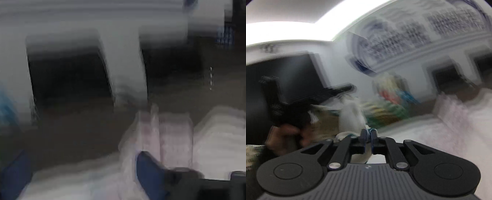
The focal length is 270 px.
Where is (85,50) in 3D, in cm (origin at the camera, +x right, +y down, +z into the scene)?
(-22.8, -31.2, 167.0)

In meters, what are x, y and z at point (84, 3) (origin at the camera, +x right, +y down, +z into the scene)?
(-0.276, -0.708, 1.898)

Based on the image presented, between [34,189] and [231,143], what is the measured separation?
1.437 ft

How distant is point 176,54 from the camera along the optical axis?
1.755 meters

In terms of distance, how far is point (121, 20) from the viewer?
6.856ft

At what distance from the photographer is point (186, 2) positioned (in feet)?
7.823

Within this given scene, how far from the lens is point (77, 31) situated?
1923 millimetres

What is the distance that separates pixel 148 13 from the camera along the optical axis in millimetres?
2208

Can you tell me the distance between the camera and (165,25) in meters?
2.322

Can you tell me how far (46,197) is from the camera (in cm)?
43.5

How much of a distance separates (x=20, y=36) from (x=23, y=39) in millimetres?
25

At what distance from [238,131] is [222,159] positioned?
137 millimetres

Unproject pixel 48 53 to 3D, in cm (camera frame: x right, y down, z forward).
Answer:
(-44.5, -27.7, 157.7)

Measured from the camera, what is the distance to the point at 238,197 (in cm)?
7.8

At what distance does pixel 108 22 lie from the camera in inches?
80.27
